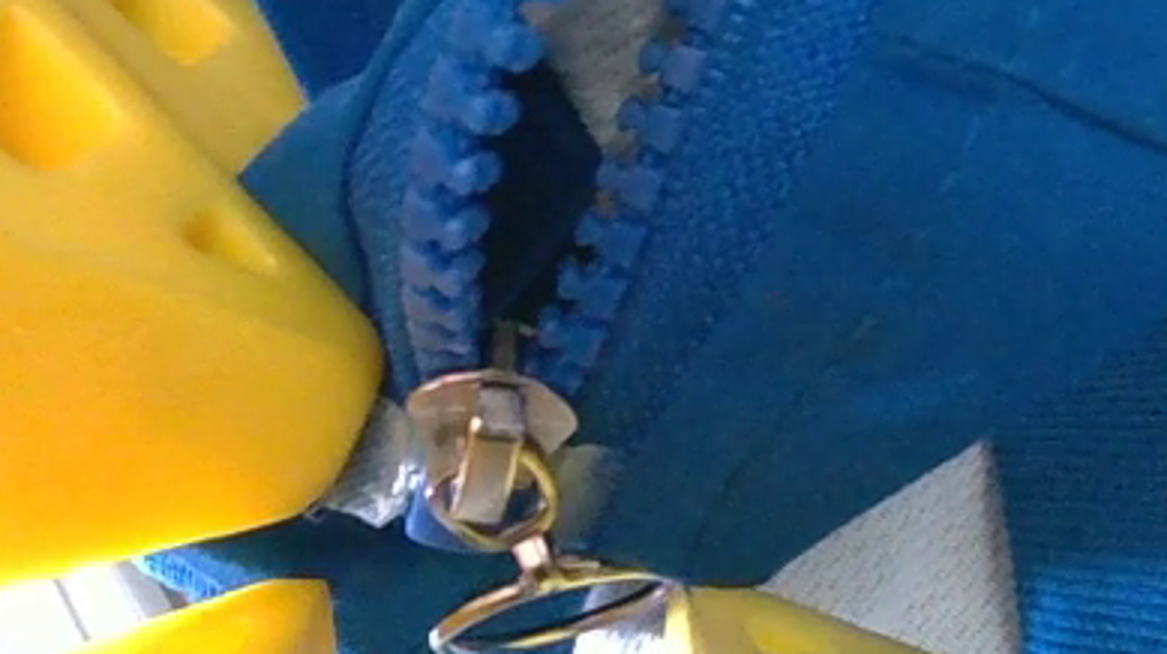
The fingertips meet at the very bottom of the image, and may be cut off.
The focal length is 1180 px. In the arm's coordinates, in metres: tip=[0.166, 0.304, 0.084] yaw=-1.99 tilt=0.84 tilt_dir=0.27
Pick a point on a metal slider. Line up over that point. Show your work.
Metal slider: pixel (484, 454)
Spot straight below the gripper: (546, 627)
Error right in the image ≈ 0.009 m (measured parallel to the ground, though from here the point appears left of the landing spot)
Error up in the image ≈ 0.016 m
Image right, in the arm's axes = (cos(yaw), sin(yaw)) = (cos(-1.99), sin(-1.99)) = (-0.407, -0.913)
Image up, in the arm's axes = (-sin(yaw), cos(yaw)) = (0.913, -0.407)
Move = error right × image right + error up × image up = 0.009 × (-0.407, -0.913) + 0.016 × (0.913, -0.407) = (0.011, -0.015) m
Goal = tip + move = (0.166, 0.304) + (0.011, -0.015) = (0.177, 0.289) m
Distance to move = √(0.011² + (-0.015)²) = 0.019 m
Lined up to begin with (within 0.02 m)? 0.019 < 0.02, so yes
